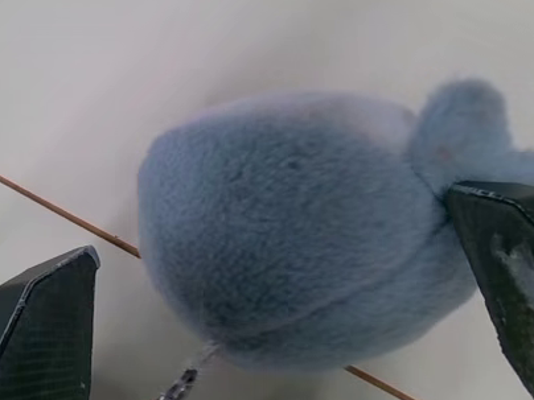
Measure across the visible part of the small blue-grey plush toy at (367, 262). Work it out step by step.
Real size ≈ 5.3 cm
Edges: (354, 93), (375, 355)
Apparent size = √((375 - 354)² + (355 - 93)²) = 263 px
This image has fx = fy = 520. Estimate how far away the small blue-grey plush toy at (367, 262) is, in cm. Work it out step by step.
Distance = focal length · real size / apparent size = 520 · 5.3 / 263 = 10.5 cm
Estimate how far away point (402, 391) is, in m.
0.16
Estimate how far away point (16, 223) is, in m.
0.18
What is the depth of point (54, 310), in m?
0.09
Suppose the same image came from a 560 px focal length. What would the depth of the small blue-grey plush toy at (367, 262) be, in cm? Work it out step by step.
Distance = focal length · real size / apparent size = 560 · 5.3 / 263 = 11.3 cm
